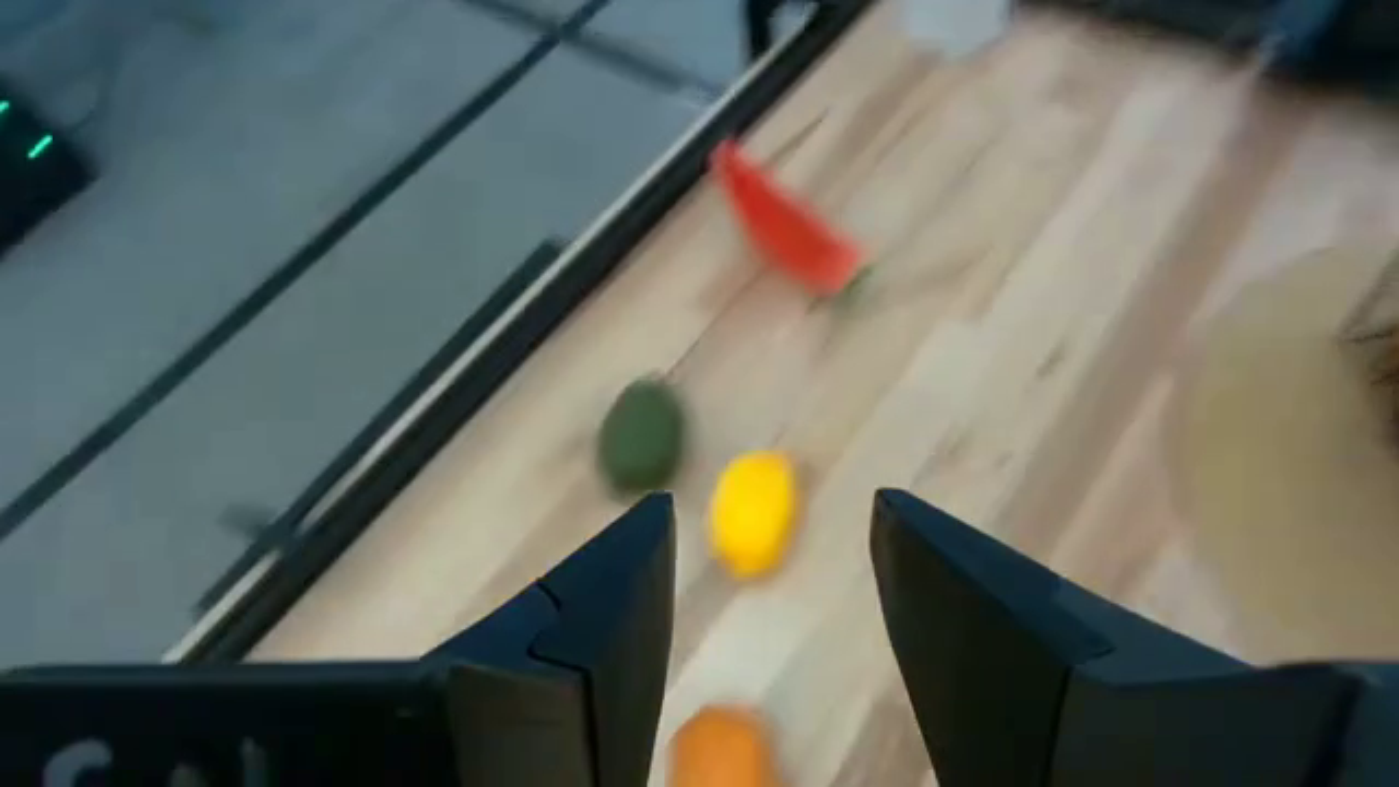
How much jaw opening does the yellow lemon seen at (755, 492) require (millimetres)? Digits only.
46
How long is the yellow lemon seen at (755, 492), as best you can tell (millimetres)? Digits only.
69
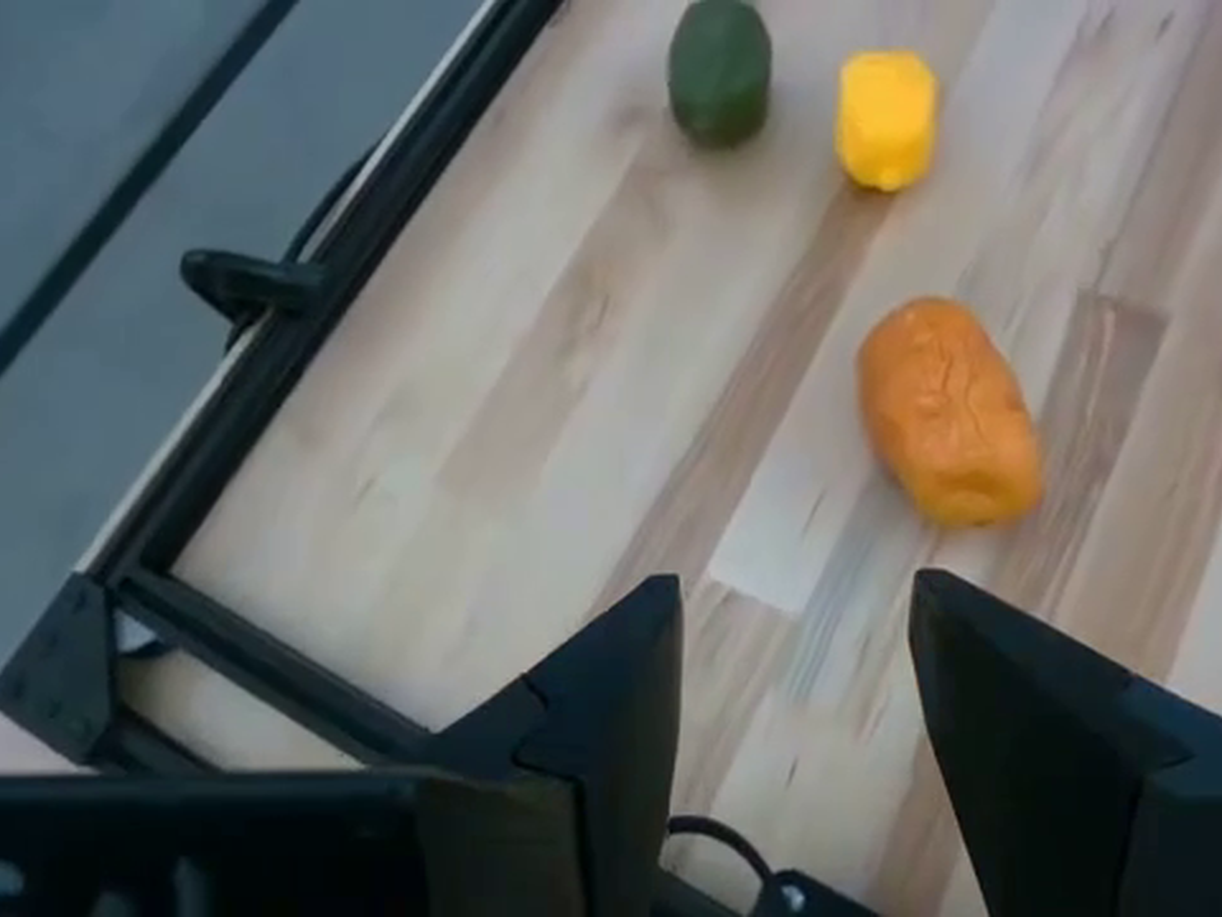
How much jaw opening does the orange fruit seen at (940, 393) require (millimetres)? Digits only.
57
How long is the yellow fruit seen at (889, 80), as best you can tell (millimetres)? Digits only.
61
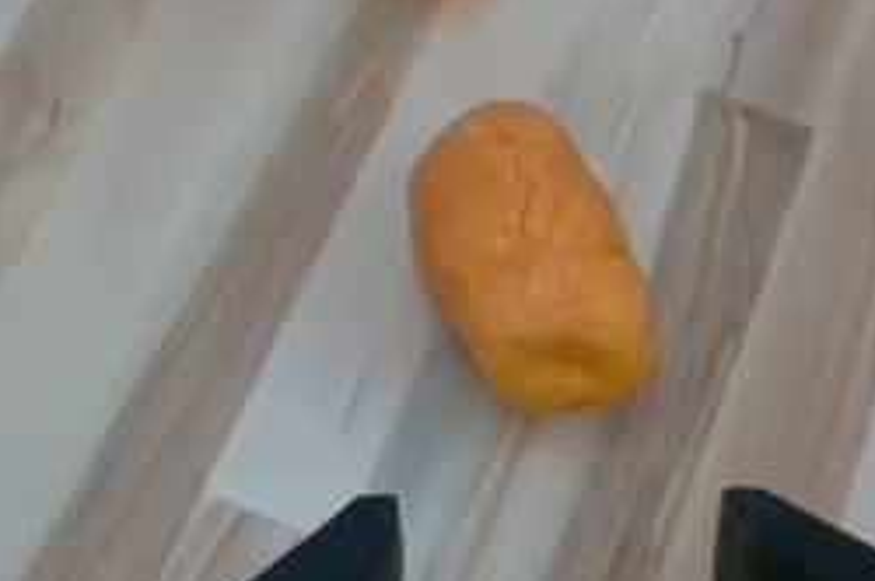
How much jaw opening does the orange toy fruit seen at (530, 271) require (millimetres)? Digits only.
55
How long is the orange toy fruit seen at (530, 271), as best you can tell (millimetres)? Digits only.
90
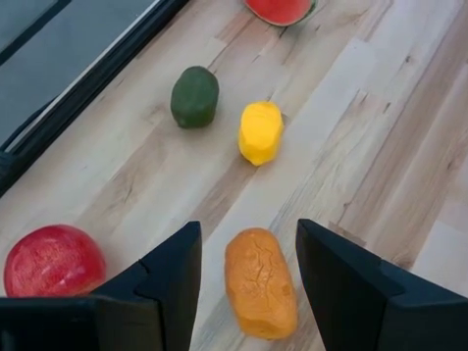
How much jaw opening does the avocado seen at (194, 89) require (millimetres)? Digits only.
51
